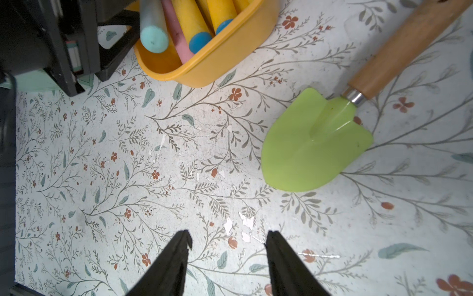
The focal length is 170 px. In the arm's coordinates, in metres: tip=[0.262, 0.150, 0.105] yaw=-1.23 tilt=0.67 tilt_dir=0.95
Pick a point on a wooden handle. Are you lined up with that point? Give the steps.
Wooden handle: at (368, 80)
Spot straight below the gripper: (267, 200)
Offset right in the image ≈ 0.088 m
Offset up in the image ≈ 0.102 m
Image right, in the arm's axes = (cos(yaw), sin(yaw)) = (cos(-1.23), sin(-1.23)) = (0.334, -0.942)
Image up, in the arm's axes = (-sin(yaw), cos(yaw)) = (0.942, 0.334)
Move = offset right × image right + offset up × image up = 0.088 × (0.334, -0.942) + 0.102 × (0.942, 0.334) = (0.125, -0.049) m
Target = tip + move = (0.262, 0.150) + (0.125, -0.049) = (0.387, 0.101) m
Length of the move = √(0.125² + (-0.049)²) = 0.134 m
Lined up (within 0.02 m)? 0.134 ≥ 0.02, so no
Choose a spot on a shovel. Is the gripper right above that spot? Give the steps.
Shovel: at (316, 141)
Spot straight below the gripper: (267, 200)
Offset right in the image ≈ 0.050 m
Offset up in the image ≈ 0.060 m
Image right, in the arm's axes = (cos(yaw), sin(yaw)) = (cos(-1.23), sin(-1.23)) = (0.334, -0.942)
Image up, in the arm's axes = (-sin(yaw), cos(yaw)) = (0.942, 0.334)
Move = offset right × image right + offset up × image up = 0.050 × (0.334, -0.942) + 0.060 × (0.942, 0.334) = (0.073, -0.027) m
Target = tip + move = (0.262, 0.150) + (0.073, -0.027) = (0.335, 0.123) m
Length of the move = √(0.073² + (-0.027)²) = 0.078 m
Lined up (within 0.02 m)? 0.078 ≥ 0.02, so no
